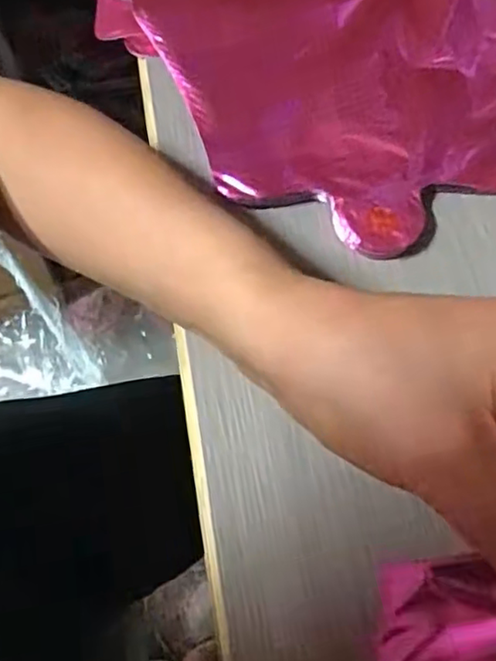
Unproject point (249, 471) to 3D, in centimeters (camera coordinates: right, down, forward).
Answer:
(0.0, 6.1, 28.6)

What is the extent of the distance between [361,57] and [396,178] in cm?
9.9

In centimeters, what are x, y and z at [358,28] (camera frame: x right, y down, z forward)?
(7.0, -19.1, 37.7)

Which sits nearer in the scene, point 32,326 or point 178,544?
point 178,544

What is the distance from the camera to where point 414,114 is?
0.344m

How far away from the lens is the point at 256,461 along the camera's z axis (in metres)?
0.286

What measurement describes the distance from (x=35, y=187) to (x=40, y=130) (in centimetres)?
3.1

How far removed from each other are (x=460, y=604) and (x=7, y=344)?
973 millimetres

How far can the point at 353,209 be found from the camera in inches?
12.22

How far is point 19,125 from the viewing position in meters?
0.285

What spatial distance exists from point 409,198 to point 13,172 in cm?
19.7

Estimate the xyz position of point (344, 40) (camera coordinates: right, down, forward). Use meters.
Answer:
(0.062, -0.183, 0.377)

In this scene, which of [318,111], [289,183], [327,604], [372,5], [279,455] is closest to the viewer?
[327,604]

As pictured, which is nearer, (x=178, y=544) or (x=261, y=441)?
(x=261, y=441)

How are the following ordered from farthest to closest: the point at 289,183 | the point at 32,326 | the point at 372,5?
the point at 32,326
the point at 372,5
the point at 289,183

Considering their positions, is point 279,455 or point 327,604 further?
point 279,455

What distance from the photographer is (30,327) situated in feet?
3.437

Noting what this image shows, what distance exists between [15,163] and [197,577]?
2.611ft

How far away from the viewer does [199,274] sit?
22.2 centimetres

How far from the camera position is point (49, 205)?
0.276 m

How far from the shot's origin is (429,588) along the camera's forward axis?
8.65 inches

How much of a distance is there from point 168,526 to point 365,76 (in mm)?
308

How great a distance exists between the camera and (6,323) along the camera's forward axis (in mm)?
1046
